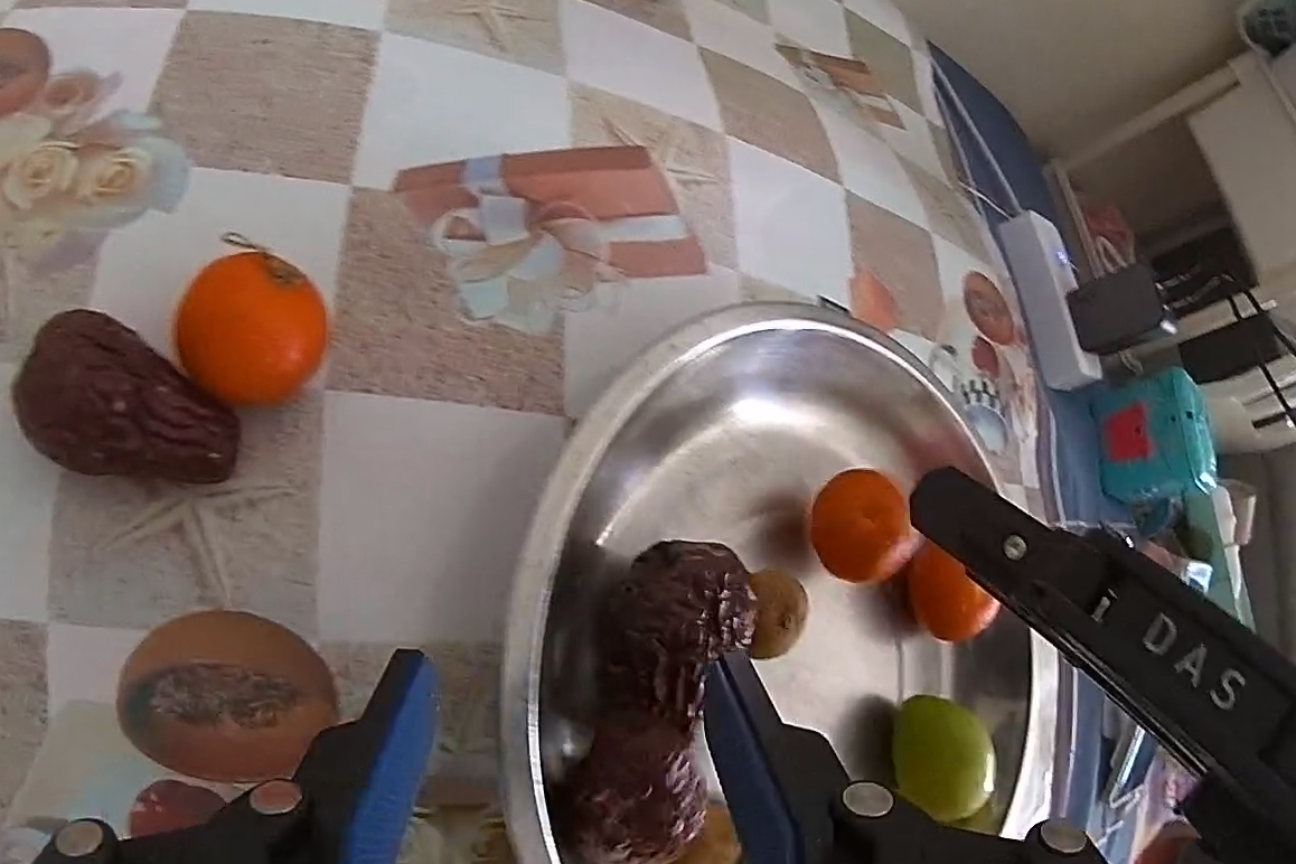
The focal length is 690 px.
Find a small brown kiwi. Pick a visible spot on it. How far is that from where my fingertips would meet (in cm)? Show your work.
Where the fingertips would meet: at (561, 663), depth ≈ 13.1 cm
Small brown kiwi: at (778, 593), depth ≈ 17.5 cm
Ahead = object depth − fingertip depth = 17.5 − 13.1 = 4.4 cm
Right of the fingertips ≈ 5.7 cm
Down from the fingertips ≈ -0.6 cm
Total distance = √(ahead² + right² + down²) = √(4.4² + 5.7² + (-0.6)²) = 7.2 cm
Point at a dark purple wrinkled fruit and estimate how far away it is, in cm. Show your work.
Location: (678, 608)
Edge pixels: (654, 715), (697, 542)
Size in the image = √((697 − 654)² + (715 − 542)²) = 178 px
Physical size ≈ 4.2 cm
Depth = focal length × physical size ÷ size in the image = 690 × 4.2 ÷ 178 = 16.3 cm
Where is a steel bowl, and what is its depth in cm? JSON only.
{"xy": [716, 437], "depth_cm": 20.1}
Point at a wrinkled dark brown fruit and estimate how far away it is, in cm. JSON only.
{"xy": [94, 396], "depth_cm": 10.8}
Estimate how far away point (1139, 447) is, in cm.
32.7
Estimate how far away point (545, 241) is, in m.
0.188
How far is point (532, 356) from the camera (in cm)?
18.2
